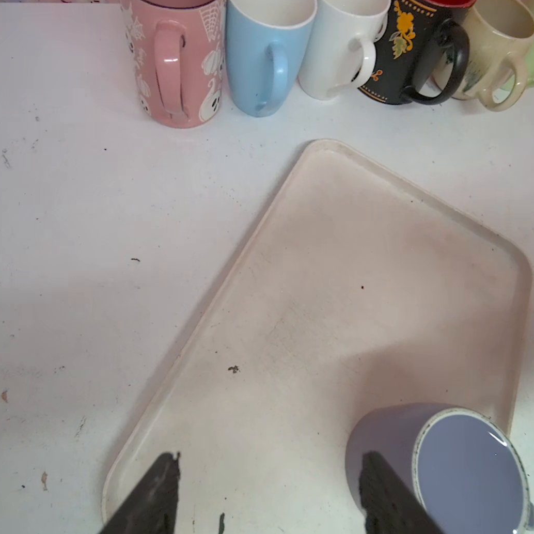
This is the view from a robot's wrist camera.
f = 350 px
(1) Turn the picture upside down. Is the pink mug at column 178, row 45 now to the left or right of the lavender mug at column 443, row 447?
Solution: Right.
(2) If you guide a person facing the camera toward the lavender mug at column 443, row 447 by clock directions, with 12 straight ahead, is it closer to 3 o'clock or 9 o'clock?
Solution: 9 o'clock.
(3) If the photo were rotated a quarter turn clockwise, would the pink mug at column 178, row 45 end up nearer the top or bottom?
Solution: Top.
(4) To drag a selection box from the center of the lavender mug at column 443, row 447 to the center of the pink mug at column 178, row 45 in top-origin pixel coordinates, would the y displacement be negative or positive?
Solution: Negative.
